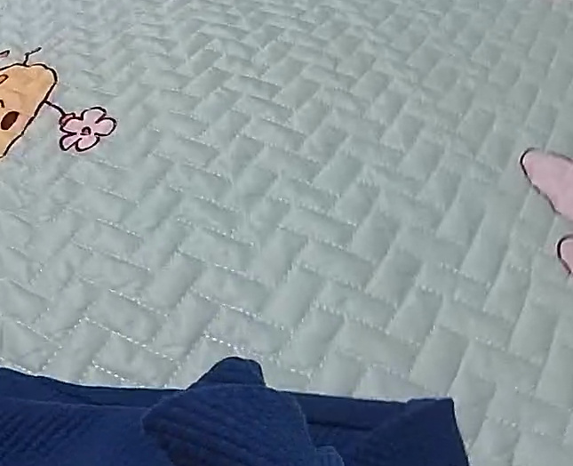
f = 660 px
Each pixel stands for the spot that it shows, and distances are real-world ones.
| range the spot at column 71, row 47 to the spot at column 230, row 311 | 24.4 centimetres. |
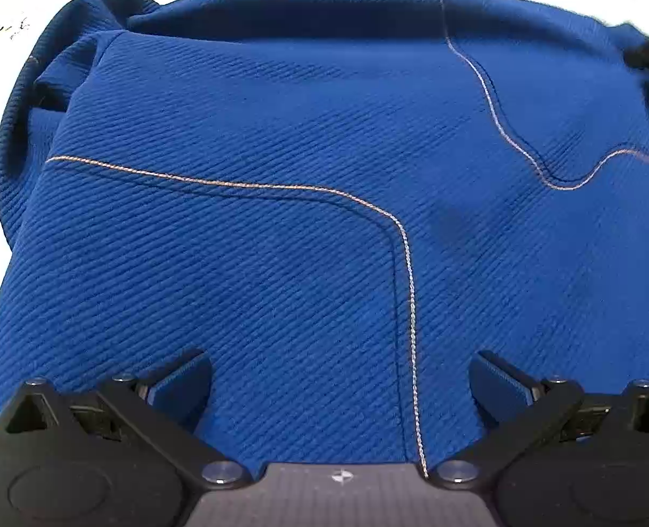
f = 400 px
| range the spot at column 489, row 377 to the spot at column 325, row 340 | 5.5 centimetres. |
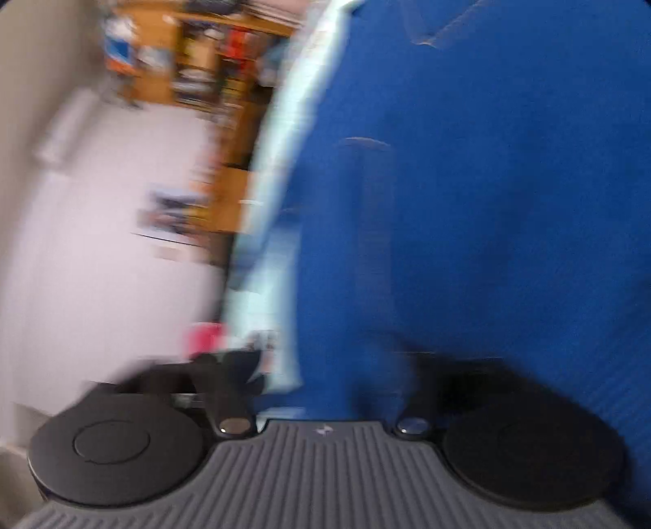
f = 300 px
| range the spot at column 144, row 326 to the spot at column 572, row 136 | 223.1 centimetres. |
